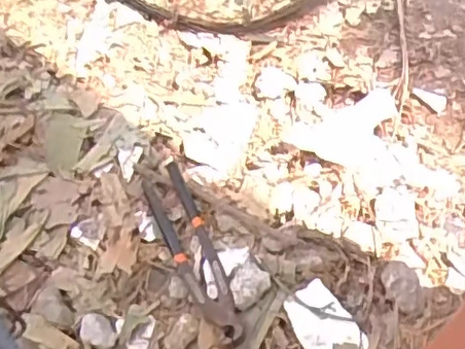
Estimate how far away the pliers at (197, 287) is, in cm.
64.5
